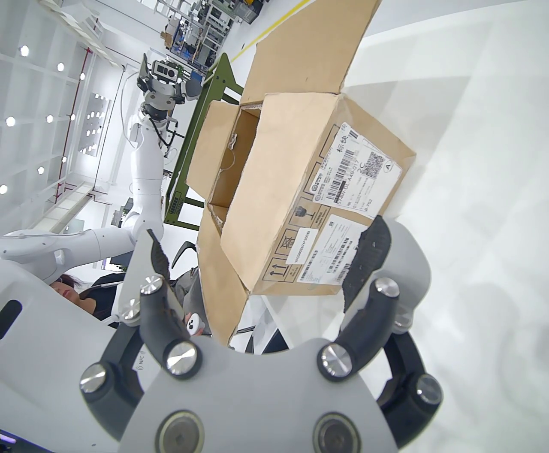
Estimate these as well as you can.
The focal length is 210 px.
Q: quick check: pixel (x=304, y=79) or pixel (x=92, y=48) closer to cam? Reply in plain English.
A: Between pixel (x=304, y=79) and pixel (x=92, y=48), the lens is nearest to pixel (x=304, y=79).
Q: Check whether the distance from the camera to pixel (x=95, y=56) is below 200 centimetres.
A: No
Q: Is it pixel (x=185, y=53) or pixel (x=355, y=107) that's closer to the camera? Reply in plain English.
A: Comparing pixel (x=185, y=53) and pixel (x=355, y=107), the smaller distance from the camera belongs to pixel (x=355, y=107).
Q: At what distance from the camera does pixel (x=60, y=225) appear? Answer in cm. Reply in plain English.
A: The z-distance from the camera to pixel (x=60, y=225) is 473 centimetres.
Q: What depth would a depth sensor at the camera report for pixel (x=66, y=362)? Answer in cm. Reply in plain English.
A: Measured from the camera, pixel (x=66, y=362) is 29 centimetres away.
